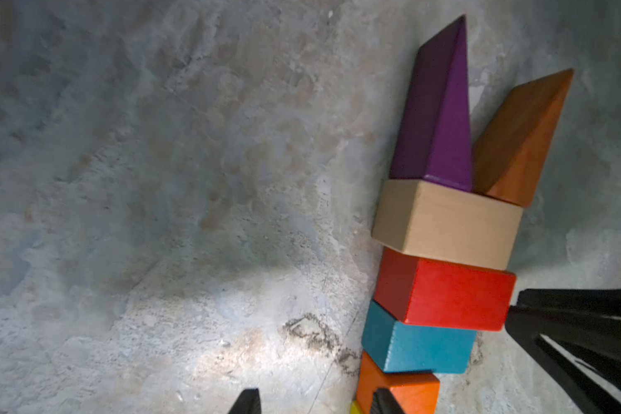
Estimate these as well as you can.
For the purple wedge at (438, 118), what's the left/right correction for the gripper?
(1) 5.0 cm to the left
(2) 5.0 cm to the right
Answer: 2
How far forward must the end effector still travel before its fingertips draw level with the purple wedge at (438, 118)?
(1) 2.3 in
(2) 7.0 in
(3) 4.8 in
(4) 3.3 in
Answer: 1
